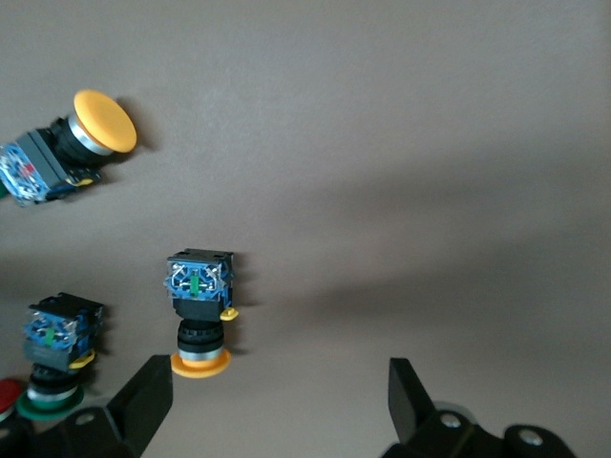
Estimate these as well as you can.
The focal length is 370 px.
**Can you tell me which is farther away, point <182, 380> or point <543, 158>? Tell me briefly.**
Looks like point <182, 380>.

**Point <131, 183> or point <543, 57>: which one is farther away from the camera? Tell me briefly.**
Point <131, 183>.

**Let me know the depth of point <473, 234>. Report lengths in mm. Tell me briefly.**
228 millimeters.

**Compute the depth of point <50, 337> in camera coordinates. Report lengths in mm. Answer in a sentence.**
I'd say 241 millimeters.

**Can you estimate how far point <543, 158> is from point <50, 337> (mm)? Tell me briefly.**
329 millimeters or so.

**Camera distance of point <192, 431> (mm)? Tell me briefly.**
About 279 millimeters from the camera.

**How far is point <182, 380> from point <543, 57> (mm)? Tell me briefly.**
Looks like 312 millimeters.

